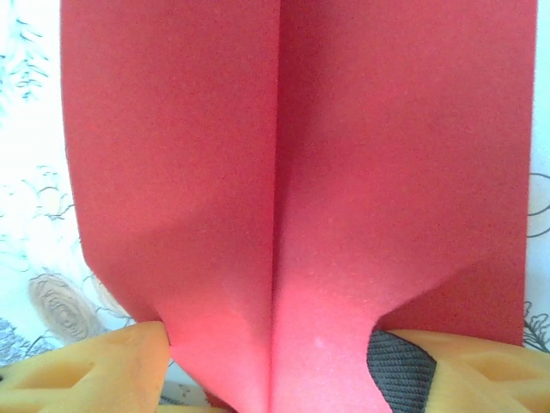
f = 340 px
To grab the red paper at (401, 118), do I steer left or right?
Right.
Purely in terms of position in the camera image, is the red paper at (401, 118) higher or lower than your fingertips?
Higher.
